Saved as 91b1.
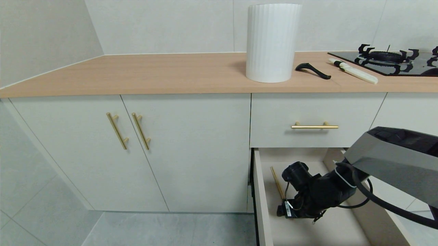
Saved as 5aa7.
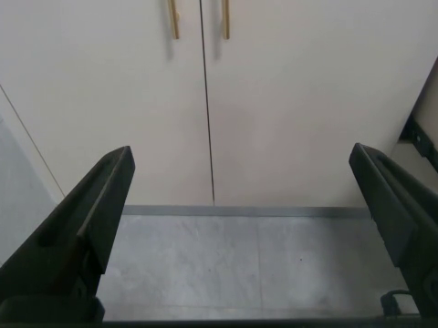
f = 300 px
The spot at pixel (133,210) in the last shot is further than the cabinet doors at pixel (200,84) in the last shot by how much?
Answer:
Roughly 34.6 cm.
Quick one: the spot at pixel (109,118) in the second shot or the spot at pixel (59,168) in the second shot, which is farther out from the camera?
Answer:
My answer is the spot at pixel (59,168) in the second shot.
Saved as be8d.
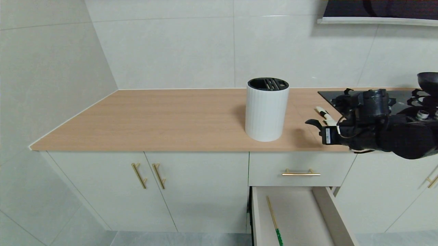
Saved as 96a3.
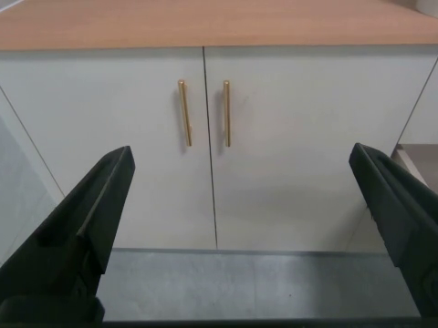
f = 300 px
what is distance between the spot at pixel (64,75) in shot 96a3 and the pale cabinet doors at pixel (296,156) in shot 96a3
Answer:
Best guess: 50.2 cm.
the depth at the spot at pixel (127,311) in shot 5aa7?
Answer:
About 71.4 cm from the camera.
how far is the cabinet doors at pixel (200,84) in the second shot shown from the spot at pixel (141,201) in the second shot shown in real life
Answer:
~39.4 cm
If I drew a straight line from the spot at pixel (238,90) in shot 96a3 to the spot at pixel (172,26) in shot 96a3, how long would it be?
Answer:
Around 16.3 cm, point to point.
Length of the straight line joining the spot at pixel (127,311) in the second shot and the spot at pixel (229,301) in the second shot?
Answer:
It comes to 24.8 cm.
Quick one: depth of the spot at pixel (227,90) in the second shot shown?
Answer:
Estimated at 57.8 cm.
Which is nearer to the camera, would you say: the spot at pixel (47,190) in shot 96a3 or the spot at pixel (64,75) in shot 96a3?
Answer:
Looks like the spot at pixel (64,75) in shot 96a3.
